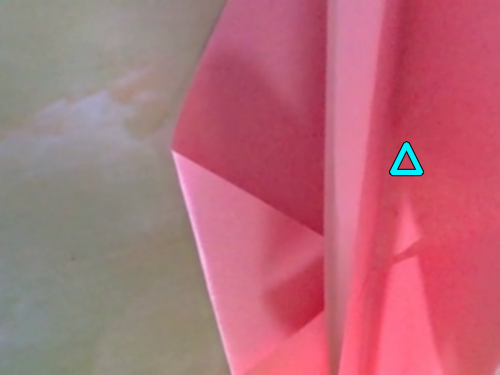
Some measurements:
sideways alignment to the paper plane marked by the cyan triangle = right by 0.6 in
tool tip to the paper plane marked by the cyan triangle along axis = 1.2 in
